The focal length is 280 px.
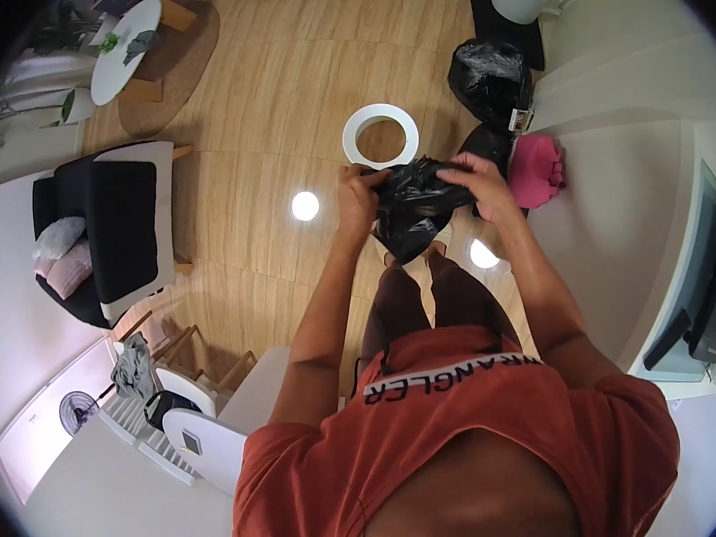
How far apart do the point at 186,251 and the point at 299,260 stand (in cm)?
72.9

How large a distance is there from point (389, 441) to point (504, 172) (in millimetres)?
981

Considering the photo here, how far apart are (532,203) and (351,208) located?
63.8 centimetres

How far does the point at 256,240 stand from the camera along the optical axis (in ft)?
4.226

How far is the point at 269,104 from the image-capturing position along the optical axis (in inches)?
41.49

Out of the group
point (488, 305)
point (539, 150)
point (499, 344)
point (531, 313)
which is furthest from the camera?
point (539, 150)

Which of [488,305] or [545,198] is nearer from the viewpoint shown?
[488,305]

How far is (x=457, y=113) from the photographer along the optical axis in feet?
3.117

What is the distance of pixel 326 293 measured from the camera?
0.376m

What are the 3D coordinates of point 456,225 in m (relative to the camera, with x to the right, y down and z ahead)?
(0.412, -0.183, 1.096)

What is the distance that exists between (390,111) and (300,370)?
752mm

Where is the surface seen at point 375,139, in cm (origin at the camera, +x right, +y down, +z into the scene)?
(6.9, -53.0, 104.1)

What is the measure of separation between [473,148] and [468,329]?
71.2 cm

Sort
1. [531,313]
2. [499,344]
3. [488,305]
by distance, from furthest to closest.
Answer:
1. [488,305]
2. [499,344]
3. [531,313]

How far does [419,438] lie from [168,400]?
1702 mm

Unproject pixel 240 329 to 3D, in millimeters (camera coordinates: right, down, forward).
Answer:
(-689, 348, 1477)

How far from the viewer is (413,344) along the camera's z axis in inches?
17.98

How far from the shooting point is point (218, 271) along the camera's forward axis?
1.390 meters

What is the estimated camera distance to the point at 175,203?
128.8 cm

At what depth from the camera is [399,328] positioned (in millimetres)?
527

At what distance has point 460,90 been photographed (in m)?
0.769

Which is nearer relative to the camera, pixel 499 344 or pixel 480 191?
pixel 480 191

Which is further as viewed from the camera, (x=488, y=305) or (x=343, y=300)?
(x=488, y=305)
